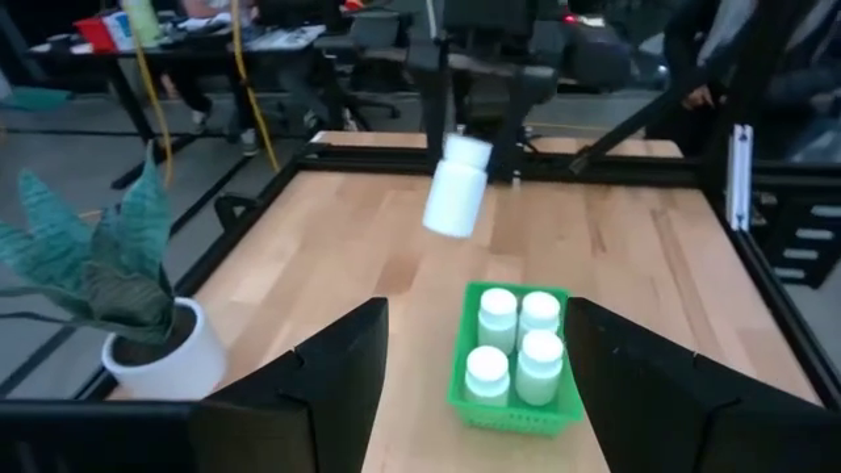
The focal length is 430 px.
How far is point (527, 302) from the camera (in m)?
0.426
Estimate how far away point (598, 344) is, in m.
0.085
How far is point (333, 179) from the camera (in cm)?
80.1
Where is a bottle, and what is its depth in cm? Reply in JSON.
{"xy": [542, 354], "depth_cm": 37.7}
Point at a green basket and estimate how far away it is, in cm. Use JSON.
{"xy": [521, 418], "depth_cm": 36.6}
